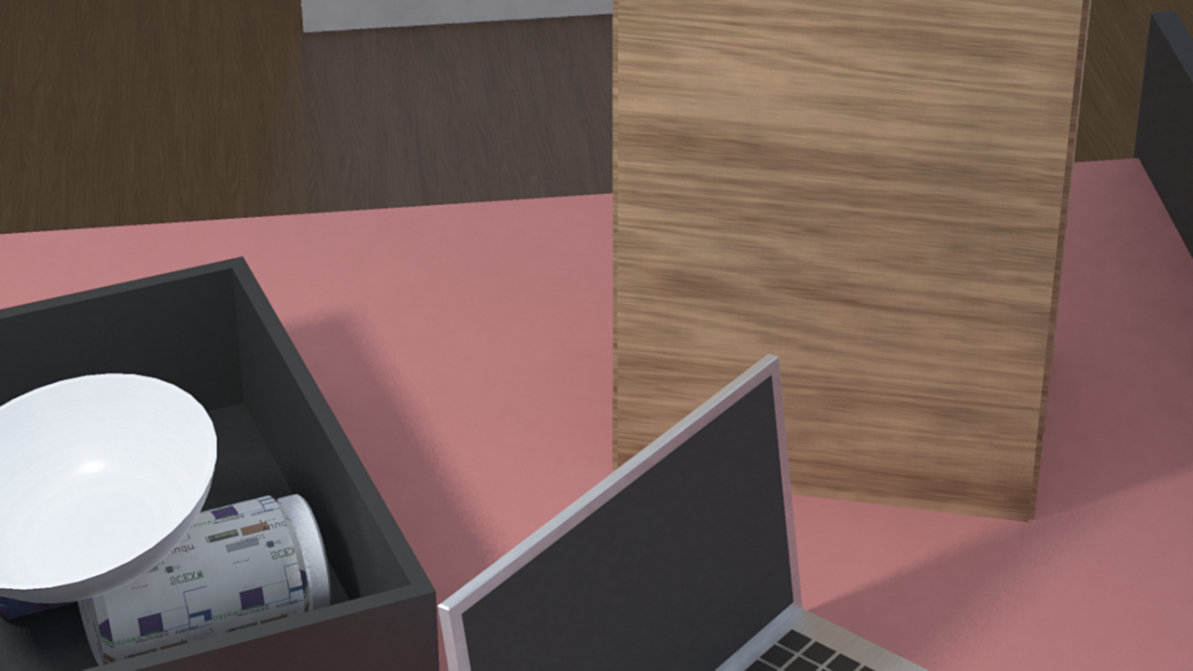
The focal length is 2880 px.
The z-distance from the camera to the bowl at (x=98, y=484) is 1.85 metres.
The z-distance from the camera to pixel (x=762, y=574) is 1.84 metres.
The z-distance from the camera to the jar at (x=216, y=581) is 1.81 metres.
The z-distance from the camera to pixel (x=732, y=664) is 1.83 metres.
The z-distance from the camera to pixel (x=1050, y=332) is 1.89 metres.
